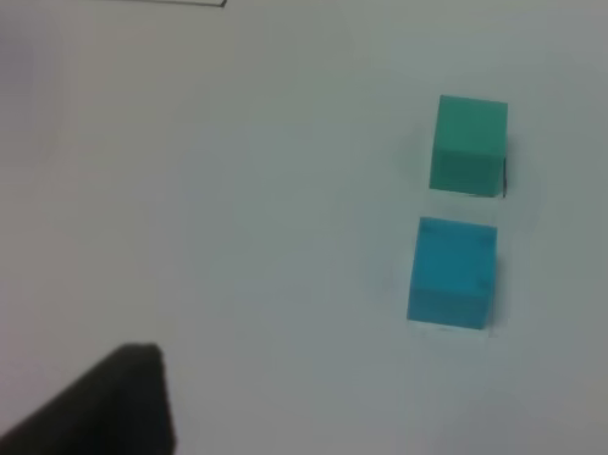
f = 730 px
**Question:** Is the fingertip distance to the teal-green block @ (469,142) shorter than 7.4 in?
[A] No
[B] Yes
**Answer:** A

